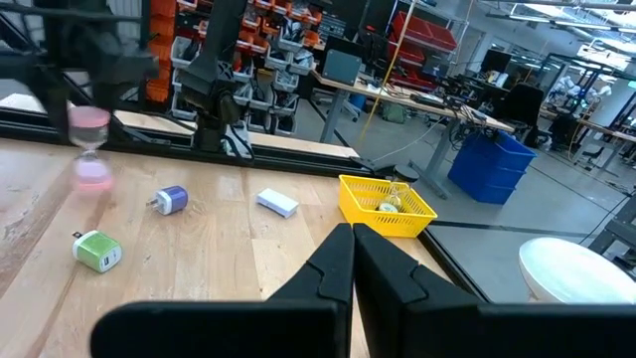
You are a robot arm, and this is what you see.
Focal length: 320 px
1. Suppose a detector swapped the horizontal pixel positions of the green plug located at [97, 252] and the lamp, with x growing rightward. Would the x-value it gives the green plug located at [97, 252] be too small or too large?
too large
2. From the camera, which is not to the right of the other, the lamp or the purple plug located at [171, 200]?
the purple plug
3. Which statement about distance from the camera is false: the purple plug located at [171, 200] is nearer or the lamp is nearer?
the purple plug is nearer
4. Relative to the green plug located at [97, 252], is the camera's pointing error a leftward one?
no
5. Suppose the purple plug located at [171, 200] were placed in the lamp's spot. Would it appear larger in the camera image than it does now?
yes
